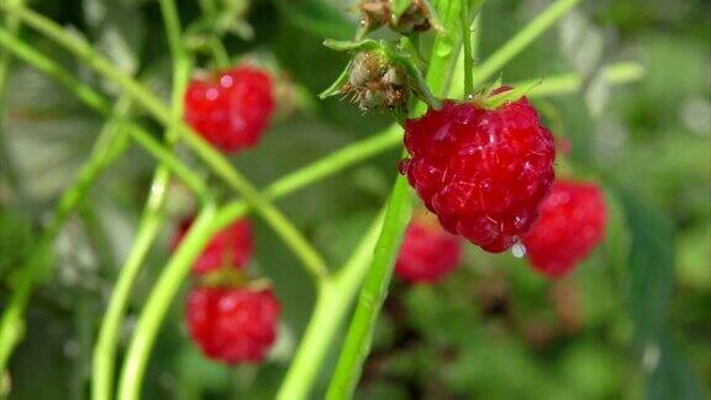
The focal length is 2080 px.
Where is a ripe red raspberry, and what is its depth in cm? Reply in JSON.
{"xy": [480, 169], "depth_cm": 24.7}
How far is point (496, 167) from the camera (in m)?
0.248
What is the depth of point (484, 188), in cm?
24.9
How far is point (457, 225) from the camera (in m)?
0.248
